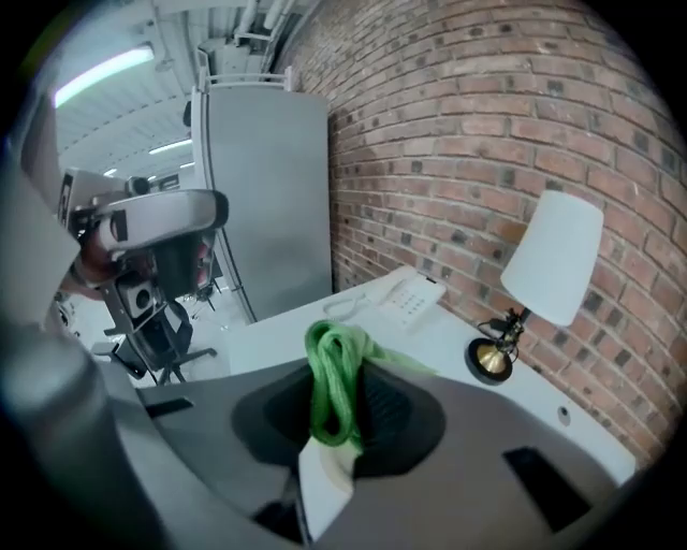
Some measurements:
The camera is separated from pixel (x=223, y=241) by 563 millimetres.
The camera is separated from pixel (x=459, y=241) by 388 millimetres.
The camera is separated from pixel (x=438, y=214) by 417 millimetres.
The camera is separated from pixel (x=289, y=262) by 793 millimetres.
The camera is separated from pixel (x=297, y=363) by 84 millimetres.
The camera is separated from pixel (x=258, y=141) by 470 millimetres.
